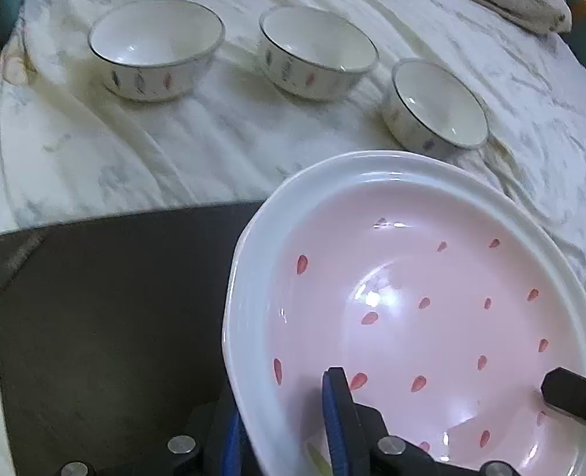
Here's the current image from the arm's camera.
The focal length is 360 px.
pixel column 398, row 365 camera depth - 13.8 centimeters.
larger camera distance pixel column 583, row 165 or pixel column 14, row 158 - Pixel column 583, row 165.
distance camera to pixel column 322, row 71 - 27.1 centimeters.
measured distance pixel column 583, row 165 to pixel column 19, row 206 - 73.0 centimeters.
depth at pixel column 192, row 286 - 21.8 centimeters.
